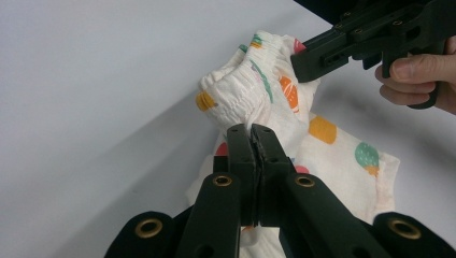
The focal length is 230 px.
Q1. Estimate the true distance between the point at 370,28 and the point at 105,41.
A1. 0.211 m

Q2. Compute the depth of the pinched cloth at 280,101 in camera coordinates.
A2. 0.150 m

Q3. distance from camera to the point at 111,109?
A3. 0.167 m

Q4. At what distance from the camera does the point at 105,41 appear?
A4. 0.205 m

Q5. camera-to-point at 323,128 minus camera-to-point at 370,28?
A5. 0.059 m

